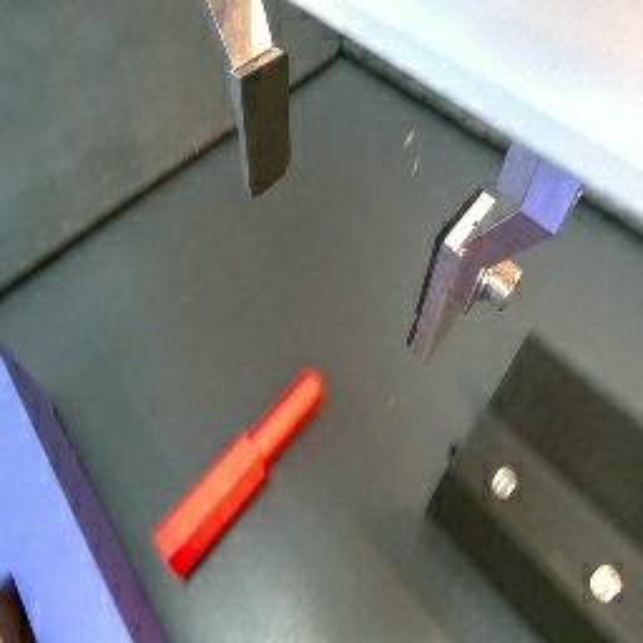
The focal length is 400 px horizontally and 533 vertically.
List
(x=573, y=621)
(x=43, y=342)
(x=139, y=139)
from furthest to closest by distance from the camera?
(x=139, y=139), (x=43, y=342), (x=573, y=621)

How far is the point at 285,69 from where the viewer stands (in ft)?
0.411

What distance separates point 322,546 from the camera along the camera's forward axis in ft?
0.641

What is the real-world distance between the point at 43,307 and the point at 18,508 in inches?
5.85

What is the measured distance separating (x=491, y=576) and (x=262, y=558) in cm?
10.8

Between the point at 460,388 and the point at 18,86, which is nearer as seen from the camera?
the point at 460,388

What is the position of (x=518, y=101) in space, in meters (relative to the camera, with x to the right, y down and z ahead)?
(0.034, -0.027, 0.064)

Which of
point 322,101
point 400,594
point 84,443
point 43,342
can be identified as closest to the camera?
point 400,594

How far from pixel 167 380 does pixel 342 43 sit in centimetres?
32.1

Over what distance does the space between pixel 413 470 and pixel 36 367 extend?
0.234m

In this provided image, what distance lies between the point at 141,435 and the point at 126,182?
16.2 cm

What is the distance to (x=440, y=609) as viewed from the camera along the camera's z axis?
0.597 ft

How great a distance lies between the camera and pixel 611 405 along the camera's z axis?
188 mm

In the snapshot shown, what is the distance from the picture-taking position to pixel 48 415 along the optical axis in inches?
8.29

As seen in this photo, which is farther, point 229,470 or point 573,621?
point 229,470

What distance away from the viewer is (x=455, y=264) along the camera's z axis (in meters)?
0.112

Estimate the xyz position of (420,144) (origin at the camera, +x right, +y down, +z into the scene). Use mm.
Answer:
(94, -118, 343)

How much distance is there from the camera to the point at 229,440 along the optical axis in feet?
0.726

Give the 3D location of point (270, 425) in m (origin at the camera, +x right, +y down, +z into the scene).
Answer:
(-0.023, 0.040, 0.207)

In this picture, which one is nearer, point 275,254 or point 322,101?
point 275,254

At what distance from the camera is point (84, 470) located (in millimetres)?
214

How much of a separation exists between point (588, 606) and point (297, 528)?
0.401 ft

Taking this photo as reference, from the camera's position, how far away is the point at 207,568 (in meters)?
0.191
